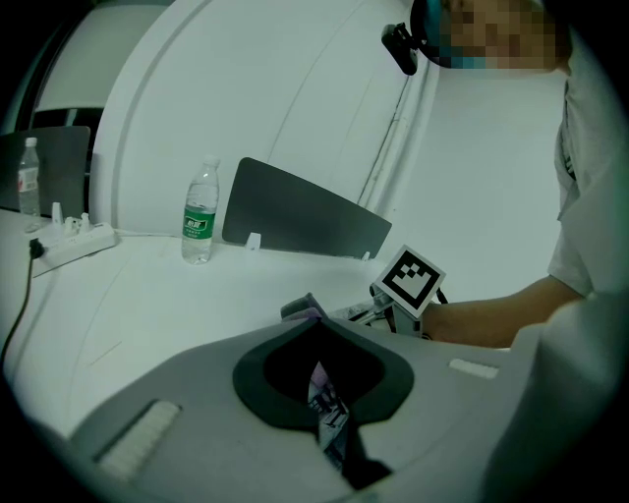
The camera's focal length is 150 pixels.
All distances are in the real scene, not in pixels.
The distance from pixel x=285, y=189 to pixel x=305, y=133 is 10 in.
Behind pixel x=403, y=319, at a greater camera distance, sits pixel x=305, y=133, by 13 in.
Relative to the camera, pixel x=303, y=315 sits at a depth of 8 in.
